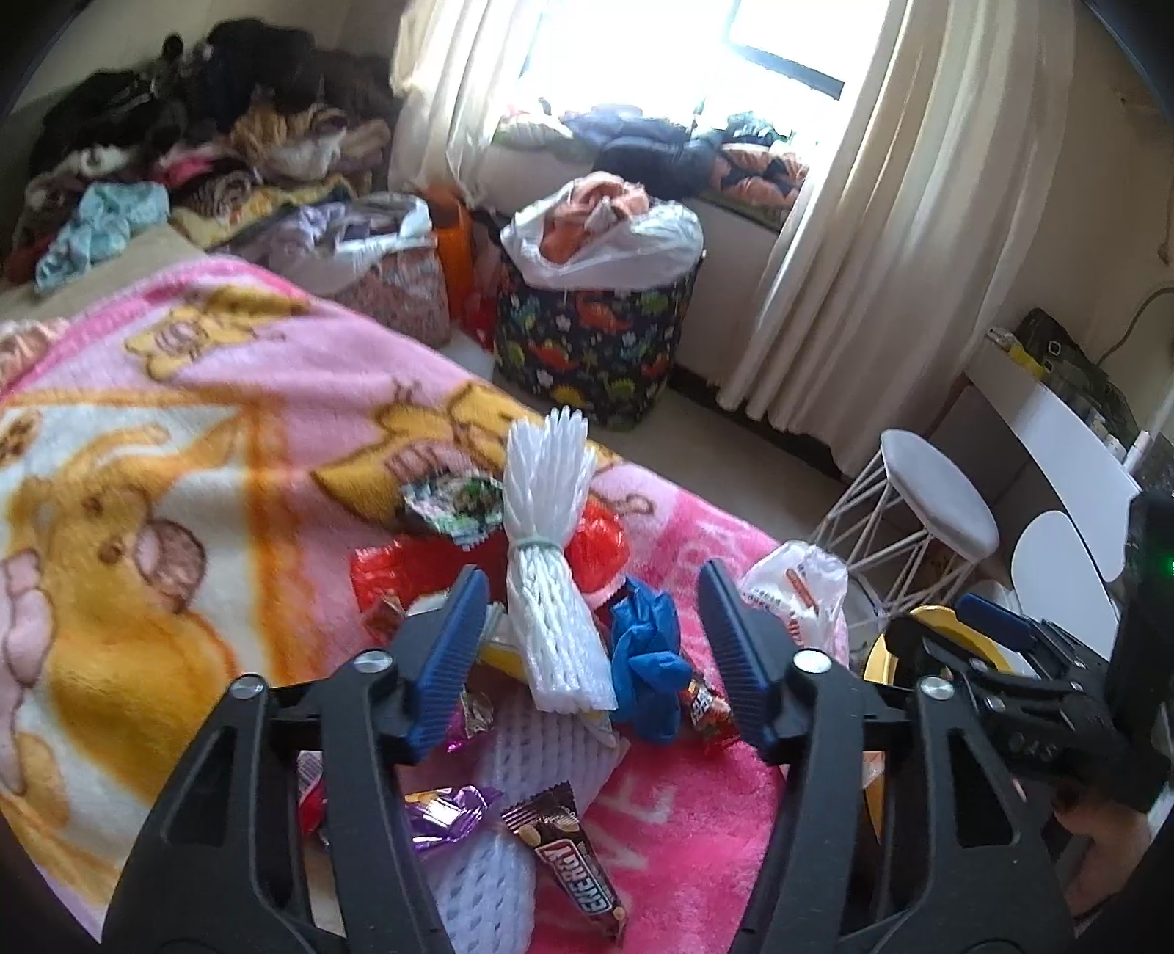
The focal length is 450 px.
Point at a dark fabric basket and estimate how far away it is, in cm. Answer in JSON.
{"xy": [596, 352], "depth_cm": 109.2}
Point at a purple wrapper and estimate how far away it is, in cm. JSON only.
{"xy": [442, 816], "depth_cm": 11.1}
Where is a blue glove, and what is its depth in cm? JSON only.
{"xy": [650, 671], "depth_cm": 16.8}
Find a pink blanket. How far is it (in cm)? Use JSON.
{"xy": [218, 432], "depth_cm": 25.4}
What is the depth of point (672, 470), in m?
1.209
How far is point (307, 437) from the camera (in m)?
0.269
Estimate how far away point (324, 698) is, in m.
0.061
